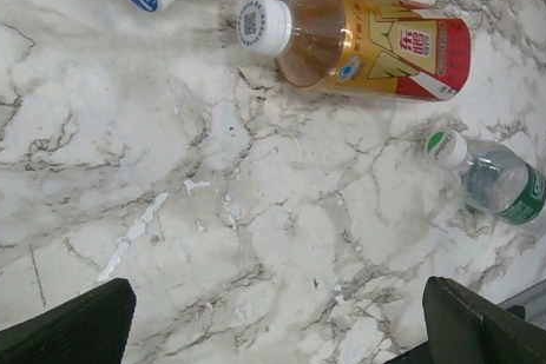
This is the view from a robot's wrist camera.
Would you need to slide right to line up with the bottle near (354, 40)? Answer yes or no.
yes
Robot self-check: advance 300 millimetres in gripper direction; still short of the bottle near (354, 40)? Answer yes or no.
no
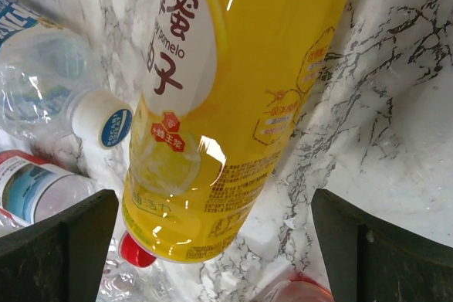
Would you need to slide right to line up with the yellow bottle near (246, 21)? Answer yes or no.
yes
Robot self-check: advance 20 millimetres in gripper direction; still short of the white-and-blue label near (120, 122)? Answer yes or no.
yes
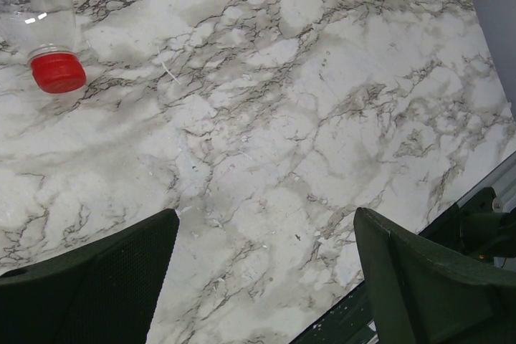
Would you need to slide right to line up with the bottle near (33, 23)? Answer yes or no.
no
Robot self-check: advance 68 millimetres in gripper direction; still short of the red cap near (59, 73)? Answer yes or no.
yes
